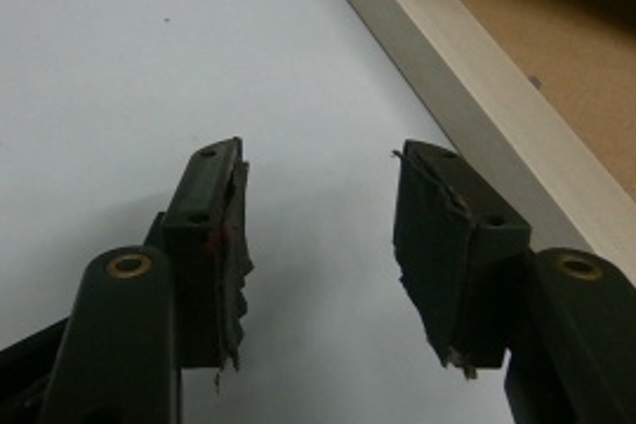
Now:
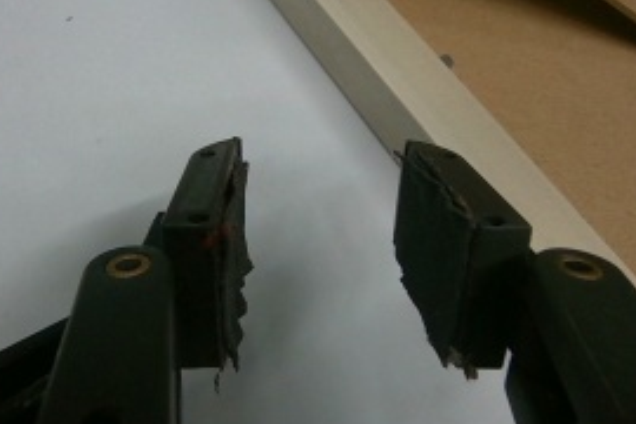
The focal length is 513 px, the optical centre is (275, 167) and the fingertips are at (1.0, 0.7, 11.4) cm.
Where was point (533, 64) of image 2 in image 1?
[620, 91]
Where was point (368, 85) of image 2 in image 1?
[456, 102]
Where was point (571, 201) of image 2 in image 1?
out of view
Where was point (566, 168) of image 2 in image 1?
out of view
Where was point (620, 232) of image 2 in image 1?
out of view
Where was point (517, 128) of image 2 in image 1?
[605, 153]
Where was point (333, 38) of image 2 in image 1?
[421, 54]
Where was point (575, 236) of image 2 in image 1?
out of view
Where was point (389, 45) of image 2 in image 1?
[479, 64]
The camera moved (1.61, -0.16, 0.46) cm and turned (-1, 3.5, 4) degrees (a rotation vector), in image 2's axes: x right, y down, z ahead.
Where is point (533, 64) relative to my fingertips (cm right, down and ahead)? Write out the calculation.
In image 1: (620, 91)
Lens distortion: small
Without the rotation = (620, 91) rotated by (1, -3.5, -4) degrees = (571, 63)
Disparity in x = 571 - 533 = 38 px
Pixels from centre = 571 - 275 = 296 px
Depth = (focal length * move right - pixels from centre * move ahead) / disparity = (513 * 1.61 - 296 * 0.46) / 38 = (825.93 - 136.16) / 38 = 689.77 / 38 = 18.2 cm
Right of the camera = (x - centre x) * depth / focal length = (533 - 275) * 18.2 / 513 = 9.2 cm
Down from the camera = (y - centre y) * depth / focal length = (64 - 167) * 18.2 / 513 = -3.7 cm
Offset = (right, down, depth) - fingertips = (9.2, -3.7, 18.2) - (1.0, 0.7, 11.4) = (8.2, -4.4, 6.8) cm
Would closing now pinch that exact spot? no
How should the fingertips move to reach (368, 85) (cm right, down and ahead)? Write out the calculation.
In image 1: (456, 102)
Lens distortion: small
Without the rotation = (456, 102) rotated by (1, -3.5, -4) degrees = (417, 83)
Disparity in x = 417 - 368 = 49 px
Pixels from centre = 417 - 275 = 142 px
Depth = (focal length * move right - pixels from centre * move ahead) / disparity = (513 * 1.61 - 142 * 0.46) / 49 = (825.93 - 65.32) / 49 = 760.61 / 49 = 15.5 cm
Right of the camera = (x - centre x) * depth / focal length = (368 - 275) * 15.5 / 513 = 2.8 cm
Down from the camera = (y - centre y) * depth / focal length = (85 - 167) * 15.5 / 513 = -2.5 cm
Offset = (right, down, depth) - fingertips = (2.8, -2.5, 15.5) - (1.0, 0.7, 11.4) = (1.8, -3.2, 4.1) cm
Would closing now pinch that exact spot? no
